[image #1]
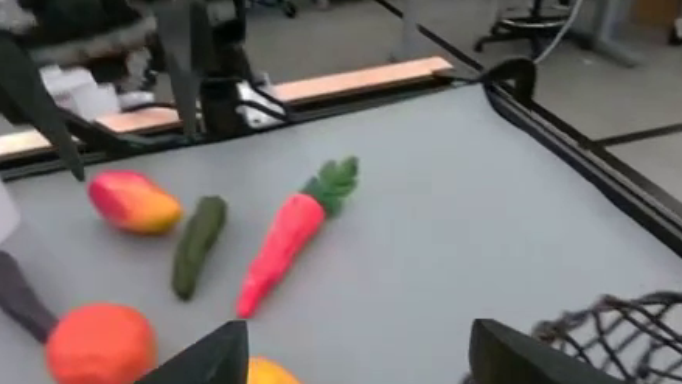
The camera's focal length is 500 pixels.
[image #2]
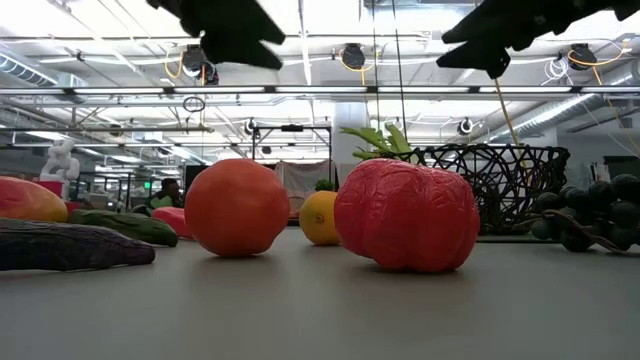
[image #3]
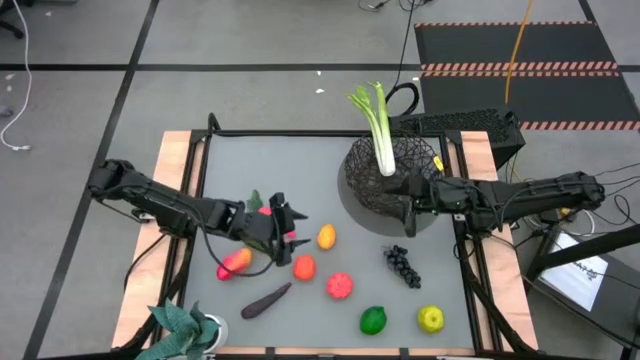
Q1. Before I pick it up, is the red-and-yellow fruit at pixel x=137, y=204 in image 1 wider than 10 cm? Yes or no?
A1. no

